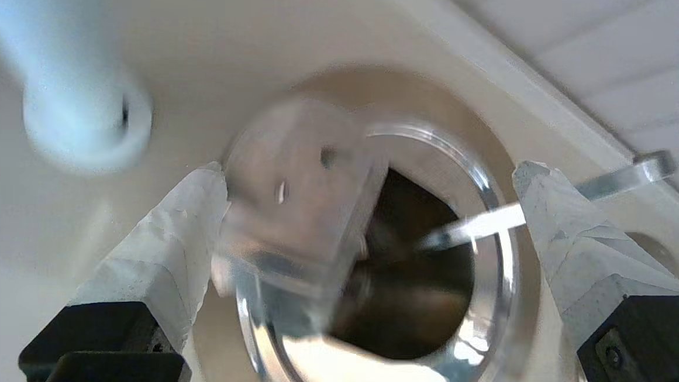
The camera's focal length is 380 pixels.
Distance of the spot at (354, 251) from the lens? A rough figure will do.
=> 11 inches.
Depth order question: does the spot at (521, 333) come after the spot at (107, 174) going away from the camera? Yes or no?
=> Yes.
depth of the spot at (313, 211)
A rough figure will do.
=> 10 inches.
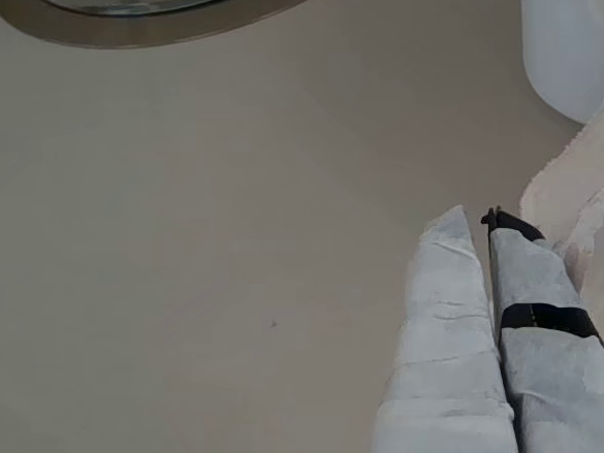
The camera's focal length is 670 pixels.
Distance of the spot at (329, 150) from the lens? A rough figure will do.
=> 9 inches.
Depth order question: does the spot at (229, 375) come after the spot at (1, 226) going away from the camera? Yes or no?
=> No.
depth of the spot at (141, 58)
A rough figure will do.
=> 11 inches.
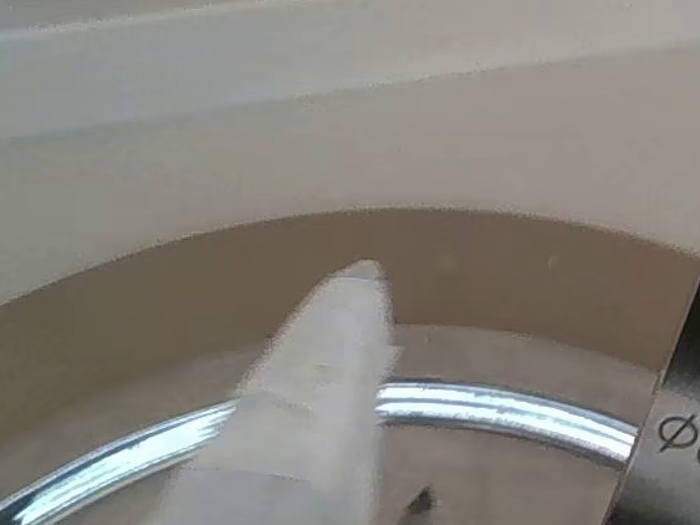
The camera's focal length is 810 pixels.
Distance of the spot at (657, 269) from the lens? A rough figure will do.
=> 7 inches.
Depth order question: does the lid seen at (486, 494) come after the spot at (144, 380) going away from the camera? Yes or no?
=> No.
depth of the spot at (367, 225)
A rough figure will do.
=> 8 inches.
